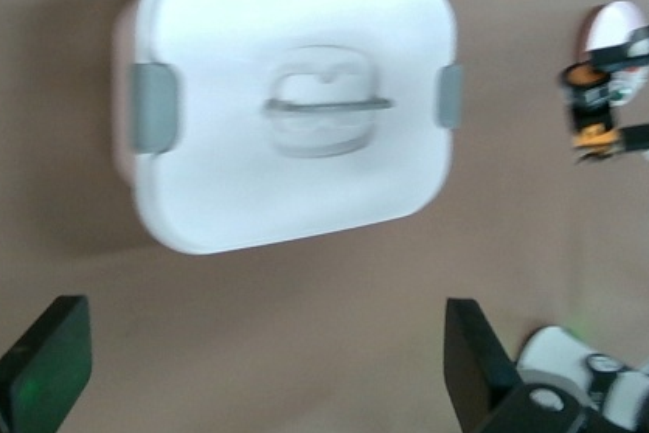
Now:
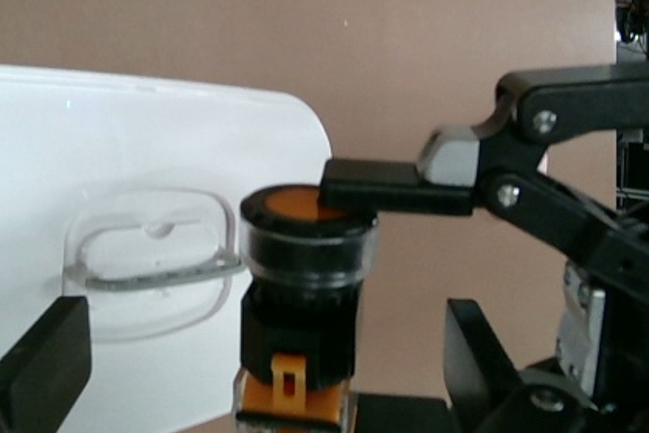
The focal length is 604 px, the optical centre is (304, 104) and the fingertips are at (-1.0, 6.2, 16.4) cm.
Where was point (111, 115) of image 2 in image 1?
out of view
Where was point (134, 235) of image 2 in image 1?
[311, 79]
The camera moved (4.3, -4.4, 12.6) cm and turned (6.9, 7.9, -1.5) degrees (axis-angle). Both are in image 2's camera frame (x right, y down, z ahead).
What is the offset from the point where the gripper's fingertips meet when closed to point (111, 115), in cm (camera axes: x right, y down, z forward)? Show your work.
Match in image 1: out of view, so can't triangulate
Depth ≈ 37.0 cm
Right of the camera = (x − centre x) × depth ÷ focal length = (111 − 304) × 37.0 ÷ 604 = -11.8 cm
Down from the camera = (y − centre y) × depth ÷ focal length = (115 − 104) × 37.0 ÷ 604 = 0.7 cm
Offset = (right, down, depth) − fingertips = (-11.8, 0.7, 37.0) − (-1.0, 6.2, 16.4) = (-10.8, -5.5, 20.6) cm
Between the fingers? no
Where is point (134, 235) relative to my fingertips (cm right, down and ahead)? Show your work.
Match in image 1: (311, 79)
Lens distortion: small
Without the rotation = (311, 79) rotated by (-6.9, -7.9, 1.5) degrees = (227, 151)
Shift in x = 227 − 134 = 93 px
Pixels from centre = 227 − 304 = -77 px
Depth = (focal length × move right − pixels from centre × move ahead) ÷ shift = (604 × 4.3 − (-77) × 12.6) ÷ 93 = (2597.2 − (-970.2)) ÷ 93 = 3567.4 ÷ 93 = 38.4 cm
Right of the camera = (x − centre x) × depth ÷ focal length = (134 − 304) × 38.4 ÷ 604 = -10.8 cm
Down from the camera = (y − centre y) × depth ÷ focal length = (235 − 104) × 38.4 ÷ 604 = 8.3 cm
Offset = (right, down, depth) − fingertips = (-10.8, 8.3, 38.4) − (-1.0, 6.2, 16.4) = (-9.8, 2.1, 22.0) cm
Between the fingers? no
